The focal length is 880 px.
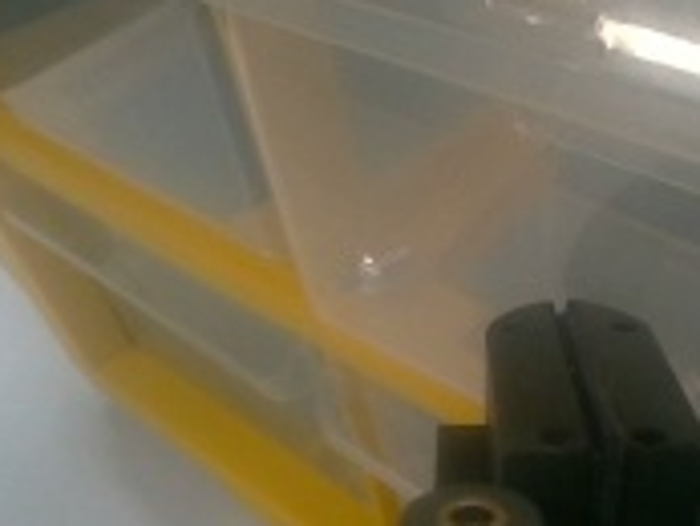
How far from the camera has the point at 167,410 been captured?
0.278 metres

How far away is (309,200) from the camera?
14.6 centimetres

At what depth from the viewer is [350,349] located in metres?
0.160

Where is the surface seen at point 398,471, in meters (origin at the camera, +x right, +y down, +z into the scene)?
(0.011, 0.045, 0.186)

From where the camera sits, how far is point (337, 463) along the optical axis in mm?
234

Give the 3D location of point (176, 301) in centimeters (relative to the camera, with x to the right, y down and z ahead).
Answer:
(-3.8, 0.9, 20.5)

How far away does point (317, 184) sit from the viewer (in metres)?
0.144

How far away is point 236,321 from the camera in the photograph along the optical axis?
0.190 meters

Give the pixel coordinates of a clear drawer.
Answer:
(677, 260)

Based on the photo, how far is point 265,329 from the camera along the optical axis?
184 mm

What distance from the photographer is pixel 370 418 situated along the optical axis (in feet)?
0.583

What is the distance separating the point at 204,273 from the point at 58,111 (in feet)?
0.185
